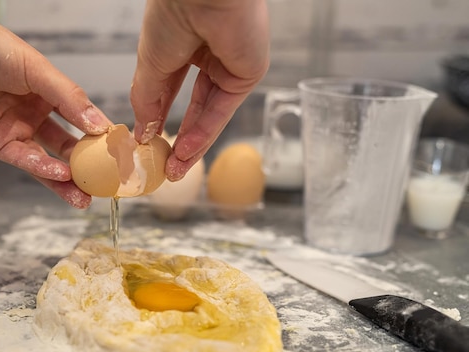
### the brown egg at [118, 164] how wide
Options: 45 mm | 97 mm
45 mm

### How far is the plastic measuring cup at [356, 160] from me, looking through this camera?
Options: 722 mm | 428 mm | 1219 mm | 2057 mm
722 mm

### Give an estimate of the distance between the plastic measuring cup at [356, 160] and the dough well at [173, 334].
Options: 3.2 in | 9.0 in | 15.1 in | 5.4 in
9.0 in

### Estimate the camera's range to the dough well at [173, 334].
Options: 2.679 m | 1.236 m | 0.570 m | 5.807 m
0.570 m

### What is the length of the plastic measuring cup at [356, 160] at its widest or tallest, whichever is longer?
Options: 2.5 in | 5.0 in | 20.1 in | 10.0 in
5.0 in

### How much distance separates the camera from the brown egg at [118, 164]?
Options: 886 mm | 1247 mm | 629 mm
629 mm

